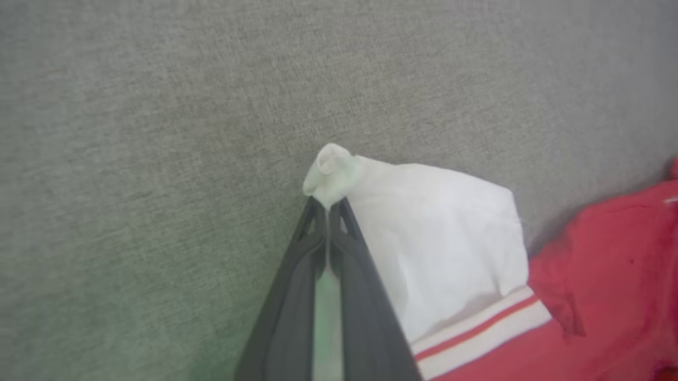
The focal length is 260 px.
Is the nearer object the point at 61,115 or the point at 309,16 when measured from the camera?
the point at 61,115

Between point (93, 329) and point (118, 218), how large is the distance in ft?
0.141

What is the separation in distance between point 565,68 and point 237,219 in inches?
9.22

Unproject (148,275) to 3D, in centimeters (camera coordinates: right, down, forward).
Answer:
(-7.4, 3.7, 10.0)

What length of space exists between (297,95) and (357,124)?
0.031 metres

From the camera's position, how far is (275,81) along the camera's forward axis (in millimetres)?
120

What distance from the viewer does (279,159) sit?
11.6 centimetres

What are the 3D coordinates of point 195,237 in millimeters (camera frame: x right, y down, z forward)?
(-58, 23, 105)

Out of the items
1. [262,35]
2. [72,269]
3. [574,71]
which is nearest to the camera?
[72,269]

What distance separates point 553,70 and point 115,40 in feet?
0.823

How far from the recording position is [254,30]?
12.0 centimetres

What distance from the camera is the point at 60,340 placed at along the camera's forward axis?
0.090 metres

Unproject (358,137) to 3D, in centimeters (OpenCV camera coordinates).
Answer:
(1.0, -2.1, 12.7)

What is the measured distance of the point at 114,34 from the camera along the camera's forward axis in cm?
10.5

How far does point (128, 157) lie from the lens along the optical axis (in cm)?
10.1

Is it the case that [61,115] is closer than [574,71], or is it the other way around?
[61,115]

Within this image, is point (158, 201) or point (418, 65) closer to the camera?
point (158, 201)

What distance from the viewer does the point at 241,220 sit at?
11.0 cm

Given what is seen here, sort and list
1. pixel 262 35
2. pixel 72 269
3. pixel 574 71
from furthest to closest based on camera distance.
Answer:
pixel 574 71, pixel 262 35, pixel 72 269

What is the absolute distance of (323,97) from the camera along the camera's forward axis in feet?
0.409

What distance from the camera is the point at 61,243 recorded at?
0.304ft

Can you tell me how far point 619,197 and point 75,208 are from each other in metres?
0.316

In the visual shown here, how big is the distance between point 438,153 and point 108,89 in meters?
0.153
